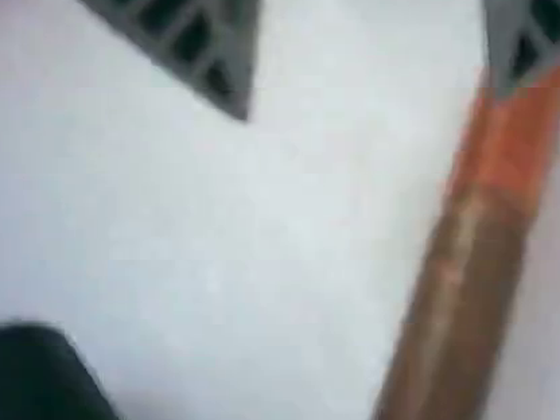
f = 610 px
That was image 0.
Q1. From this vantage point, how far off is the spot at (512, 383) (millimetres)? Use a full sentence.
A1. The estimated depth of the spot at (512, 383) from the camera is 198mm.

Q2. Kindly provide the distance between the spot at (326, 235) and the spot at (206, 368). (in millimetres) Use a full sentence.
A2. Measured point to point, the spot at (326, 235) and the spot at (206, 368) are 61mm apart.

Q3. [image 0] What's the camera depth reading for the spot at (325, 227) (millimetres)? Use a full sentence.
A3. In camera coordinates, the spot at (325, 227) has a depth of 171mm.

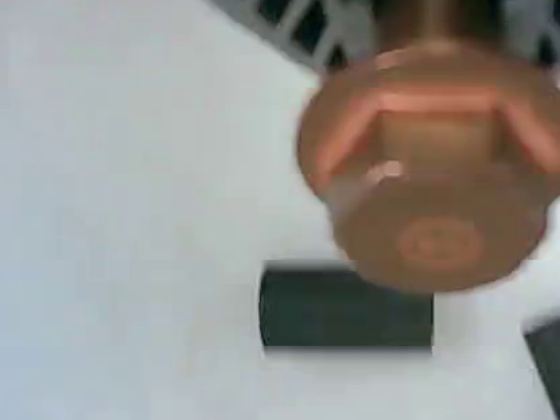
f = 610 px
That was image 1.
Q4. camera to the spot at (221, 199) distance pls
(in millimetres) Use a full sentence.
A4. The distance from the camera to the spot at (221, 199) is 288mm.

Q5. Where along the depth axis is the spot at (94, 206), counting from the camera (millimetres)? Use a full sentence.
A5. From the viewpoint of this photo, the spot at (94, 206) is 288mm away.

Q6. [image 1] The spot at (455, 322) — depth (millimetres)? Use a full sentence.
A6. Seen from the camera, the spot at (455, 322) lies at a depth of 288mm.

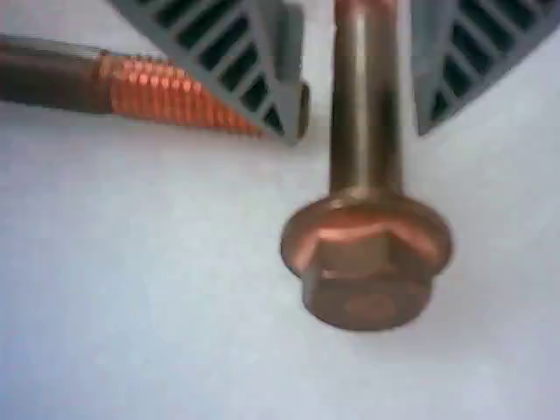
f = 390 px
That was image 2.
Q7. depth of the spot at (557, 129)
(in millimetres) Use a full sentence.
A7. The picture puts the spot at (557, 129) at a depth of 139mm.

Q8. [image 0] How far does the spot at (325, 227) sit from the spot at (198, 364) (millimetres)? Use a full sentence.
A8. From the spot at (198, 364) to the spot at (325, 227) it is 62mm.

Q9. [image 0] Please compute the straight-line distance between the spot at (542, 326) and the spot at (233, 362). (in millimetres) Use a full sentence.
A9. Measured point to point, the spot at (542, 326) and the spot at (233, 362) are 97mm apart.

